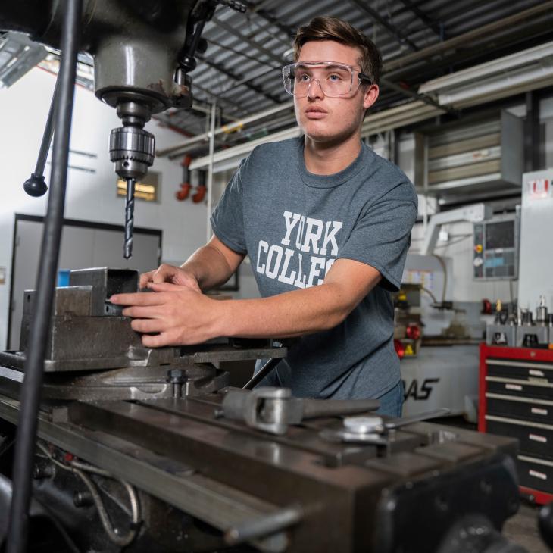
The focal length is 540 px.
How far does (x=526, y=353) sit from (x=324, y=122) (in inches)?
82.1

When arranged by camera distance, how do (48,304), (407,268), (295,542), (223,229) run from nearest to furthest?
(295,542), (48,304), (223,229), (407,268)

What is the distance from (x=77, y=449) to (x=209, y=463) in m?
0.21

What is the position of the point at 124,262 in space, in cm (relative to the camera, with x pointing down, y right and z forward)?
(-15, -159, 568)

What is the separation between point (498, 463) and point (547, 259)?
2.76 m

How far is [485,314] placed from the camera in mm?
4523

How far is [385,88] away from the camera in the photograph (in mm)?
4117

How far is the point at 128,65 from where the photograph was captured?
2.51 feet

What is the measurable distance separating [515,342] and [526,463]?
589 mm

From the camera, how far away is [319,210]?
108 cm

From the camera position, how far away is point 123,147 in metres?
0.80

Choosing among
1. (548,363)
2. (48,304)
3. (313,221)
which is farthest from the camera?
(548,363)

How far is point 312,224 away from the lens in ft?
3.51

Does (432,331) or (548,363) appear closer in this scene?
(548,363)

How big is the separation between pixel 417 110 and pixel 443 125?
0.60 meters

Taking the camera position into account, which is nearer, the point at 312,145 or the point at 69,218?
the point at 312,145

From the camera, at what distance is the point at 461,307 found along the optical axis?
4.08 metres

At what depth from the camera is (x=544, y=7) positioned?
2840mm

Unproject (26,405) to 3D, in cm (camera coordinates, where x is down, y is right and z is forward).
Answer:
(12, -22, 49)

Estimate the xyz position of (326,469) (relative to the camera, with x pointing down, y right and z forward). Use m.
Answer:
(0.15, 0.04, 0.43)

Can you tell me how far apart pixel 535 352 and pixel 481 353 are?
30 cm

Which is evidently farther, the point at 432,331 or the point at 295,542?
the point at 432,331

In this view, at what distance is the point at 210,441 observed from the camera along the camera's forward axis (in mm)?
504
